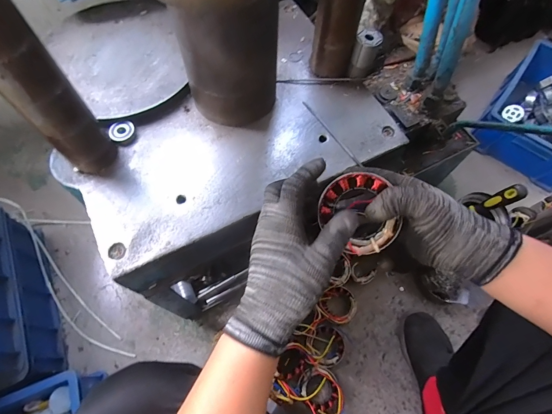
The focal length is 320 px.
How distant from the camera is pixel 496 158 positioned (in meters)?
1.013

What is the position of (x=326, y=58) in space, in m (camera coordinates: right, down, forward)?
(0.080, -0.233, 0.507)

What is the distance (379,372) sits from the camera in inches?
29.55

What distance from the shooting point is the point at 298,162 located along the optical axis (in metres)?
0.470

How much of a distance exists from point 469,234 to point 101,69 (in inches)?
21.87

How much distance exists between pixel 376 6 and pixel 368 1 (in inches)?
0.95

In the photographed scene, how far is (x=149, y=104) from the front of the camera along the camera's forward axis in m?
0.480

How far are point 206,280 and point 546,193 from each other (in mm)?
1043

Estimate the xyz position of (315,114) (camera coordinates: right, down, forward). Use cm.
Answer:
(6.2, -14.6, 50.8)

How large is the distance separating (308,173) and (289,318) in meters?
0.138

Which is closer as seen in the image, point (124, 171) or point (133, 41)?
point (124, 171)

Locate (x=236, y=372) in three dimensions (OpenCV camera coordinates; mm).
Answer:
(-34, 141, 275)

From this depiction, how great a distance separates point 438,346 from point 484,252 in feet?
1.726

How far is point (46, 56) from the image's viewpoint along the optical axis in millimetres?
335

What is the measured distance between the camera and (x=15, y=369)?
0.606 metres

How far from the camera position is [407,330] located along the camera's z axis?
755mm

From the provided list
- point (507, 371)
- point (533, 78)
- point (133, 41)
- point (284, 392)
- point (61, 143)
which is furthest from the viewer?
point (533, 78)

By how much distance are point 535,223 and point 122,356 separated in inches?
40.50

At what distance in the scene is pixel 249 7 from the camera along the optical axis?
1.105 ft

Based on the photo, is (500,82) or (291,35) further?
(500,82)

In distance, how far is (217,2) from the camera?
1.040ft

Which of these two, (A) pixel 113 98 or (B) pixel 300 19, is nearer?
(A) pixel 113 98

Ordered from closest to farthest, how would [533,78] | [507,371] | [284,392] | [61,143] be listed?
[61,143]
[507,371]
[284,392]
[533,78]
